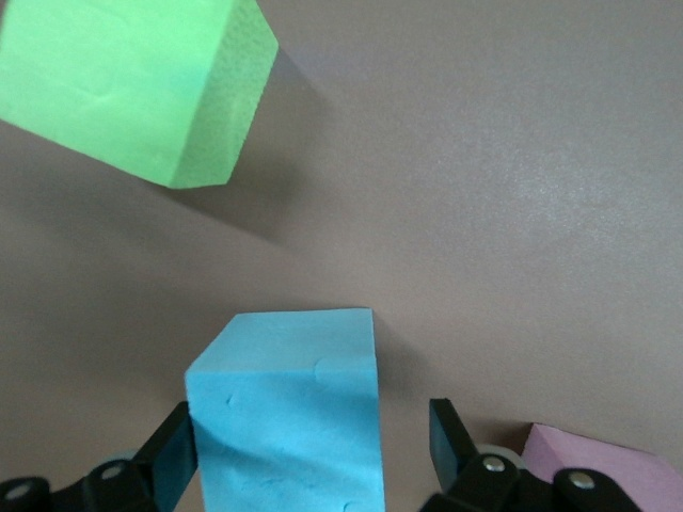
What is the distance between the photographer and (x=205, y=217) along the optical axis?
17.8cm

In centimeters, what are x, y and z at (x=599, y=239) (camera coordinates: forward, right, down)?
(17.6, 11.0, -0.8)

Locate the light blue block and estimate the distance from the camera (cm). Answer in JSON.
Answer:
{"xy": [287, 410], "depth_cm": 12.7}

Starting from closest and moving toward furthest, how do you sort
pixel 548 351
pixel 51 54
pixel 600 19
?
pixel 51 54
pixel 600 19
pixel 548 351

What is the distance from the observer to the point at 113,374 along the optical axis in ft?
0.631

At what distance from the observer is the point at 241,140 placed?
169 mm

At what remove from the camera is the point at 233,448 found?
130mm

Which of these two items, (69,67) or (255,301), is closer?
(69,67)

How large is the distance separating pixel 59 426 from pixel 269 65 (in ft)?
0.641

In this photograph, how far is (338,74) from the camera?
0.548 feet

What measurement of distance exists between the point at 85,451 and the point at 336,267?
6.11 inches

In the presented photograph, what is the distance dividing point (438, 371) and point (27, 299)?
188 mm

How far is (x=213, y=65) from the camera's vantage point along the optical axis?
0.376 feet

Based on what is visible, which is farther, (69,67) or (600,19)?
(600,19)

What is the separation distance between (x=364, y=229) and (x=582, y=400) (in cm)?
12.9

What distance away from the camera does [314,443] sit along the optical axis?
12.8 centimetres

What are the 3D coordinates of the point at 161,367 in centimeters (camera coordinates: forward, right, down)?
(19.1, -8.5, 5.1)

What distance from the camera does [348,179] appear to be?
0.175 meters
